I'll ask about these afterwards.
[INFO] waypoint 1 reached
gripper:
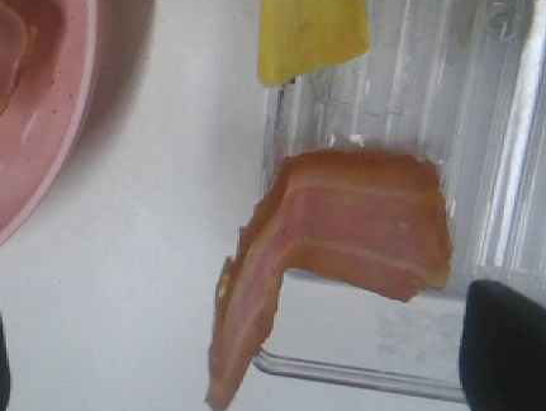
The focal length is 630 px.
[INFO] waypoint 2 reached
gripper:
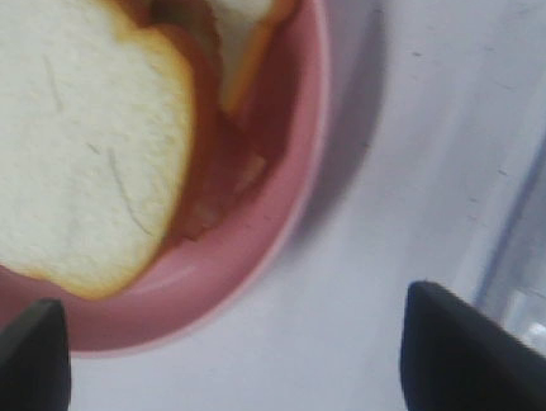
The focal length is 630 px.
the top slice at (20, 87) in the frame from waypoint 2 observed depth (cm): 19
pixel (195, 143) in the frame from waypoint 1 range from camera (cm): 22
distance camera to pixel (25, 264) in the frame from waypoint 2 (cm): 21
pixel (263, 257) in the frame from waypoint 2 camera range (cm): 20
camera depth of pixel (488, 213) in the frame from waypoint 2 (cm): 21
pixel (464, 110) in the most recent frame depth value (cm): 20
